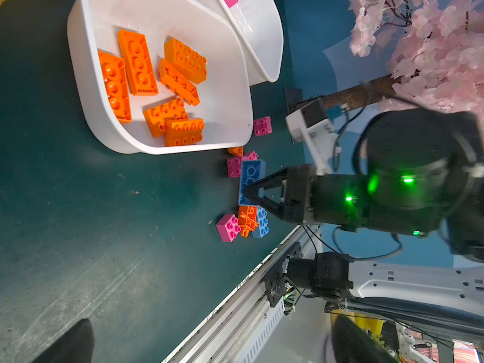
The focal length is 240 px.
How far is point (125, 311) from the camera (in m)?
0.257
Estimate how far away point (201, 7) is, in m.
0.292
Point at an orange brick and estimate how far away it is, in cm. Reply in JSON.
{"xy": [131, 40], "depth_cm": 26.8}
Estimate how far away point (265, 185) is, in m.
0.323
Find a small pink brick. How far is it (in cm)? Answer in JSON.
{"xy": [227, 226], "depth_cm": 37.8}
